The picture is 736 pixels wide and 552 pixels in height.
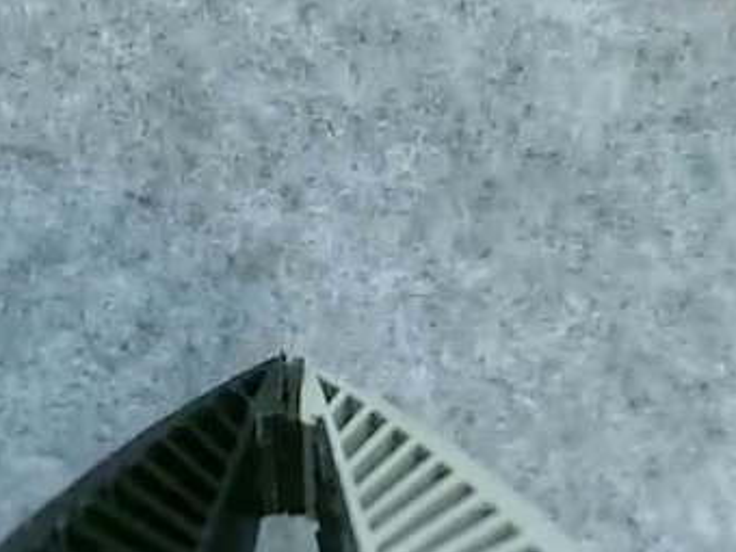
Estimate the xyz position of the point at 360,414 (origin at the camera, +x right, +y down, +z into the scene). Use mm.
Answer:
(-1, 16, 112)

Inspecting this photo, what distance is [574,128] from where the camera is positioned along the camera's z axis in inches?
5.20

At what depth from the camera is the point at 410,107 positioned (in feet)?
0.424

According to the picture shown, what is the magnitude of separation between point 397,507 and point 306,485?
2.2cm

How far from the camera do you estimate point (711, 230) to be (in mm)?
135

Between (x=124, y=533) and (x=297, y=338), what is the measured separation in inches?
1.54

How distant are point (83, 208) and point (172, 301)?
0.017 metres

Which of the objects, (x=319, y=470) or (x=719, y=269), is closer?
(x=319, y=470)

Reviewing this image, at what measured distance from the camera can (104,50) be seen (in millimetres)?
125

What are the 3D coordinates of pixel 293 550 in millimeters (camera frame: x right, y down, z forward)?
(-10, 36, 128)

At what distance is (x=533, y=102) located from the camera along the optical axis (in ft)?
0.431

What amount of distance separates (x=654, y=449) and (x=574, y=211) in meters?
0.034

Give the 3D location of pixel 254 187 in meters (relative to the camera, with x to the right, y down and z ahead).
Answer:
(-0.015, -0.012, 0.127)

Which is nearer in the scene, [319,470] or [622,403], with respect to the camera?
[319,470]

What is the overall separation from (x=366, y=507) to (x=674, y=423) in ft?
0.180

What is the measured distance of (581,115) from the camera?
13.2 centimetres

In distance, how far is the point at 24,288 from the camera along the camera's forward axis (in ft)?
0.407

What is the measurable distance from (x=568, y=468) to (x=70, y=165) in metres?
0.077

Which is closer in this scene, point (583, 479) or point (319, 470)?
point (319, 470)

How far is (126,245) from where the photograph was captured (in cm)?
12.5

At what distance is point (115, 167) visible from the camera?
0.412 ft
